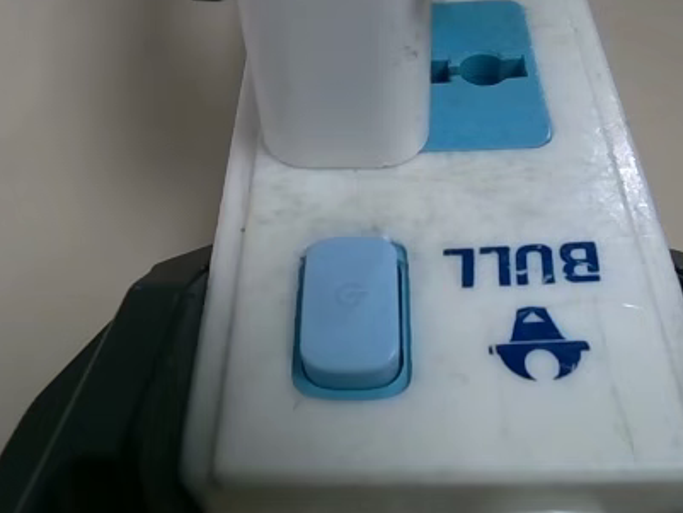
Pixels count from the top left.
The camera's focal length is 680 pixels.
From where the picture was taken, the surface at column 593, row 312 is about 7.6cm away.
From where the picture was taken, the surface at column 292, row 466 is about 6.9cm away.
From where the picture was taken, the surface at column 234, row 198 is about 9.0cm away.
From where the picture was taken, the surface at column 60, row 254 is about 12.4cm away.
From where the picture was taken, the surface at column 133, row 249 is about 12.4cm away.
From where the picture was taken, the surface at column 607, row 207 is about 8.4cm away.
